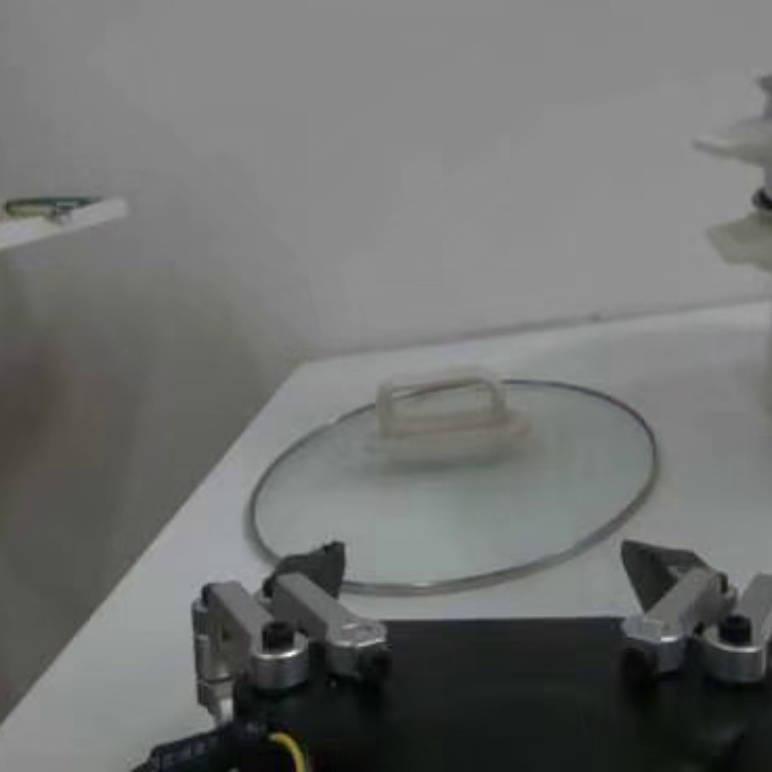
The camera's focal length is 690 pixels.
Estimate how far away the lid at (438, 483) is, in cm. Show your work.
Actual size ≈ 28.2 cm
Endpoints: (248, 511), (655, 453)
Apparent size = sqrt((655 - 248)^2 + (511 - 453)^2) = 411 px
Depth = focal length * actual size / apparent size = 690 * 28.2 / 411 = 47.3 cm
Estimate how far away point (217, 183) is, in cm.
73.8
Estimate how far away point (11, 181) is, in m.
0.76
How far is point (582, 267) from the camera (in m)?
0.73
